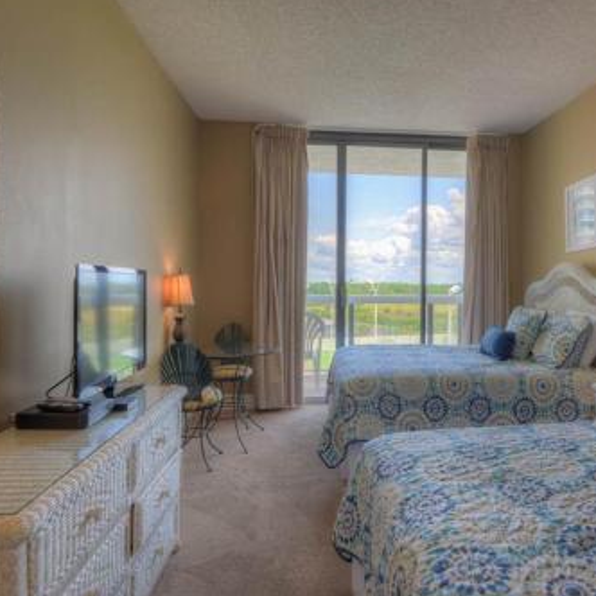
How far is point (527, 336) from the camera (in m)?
3.369
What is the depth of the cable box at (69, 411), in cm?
150.5
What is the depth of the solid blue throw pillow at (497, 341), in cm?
328.5
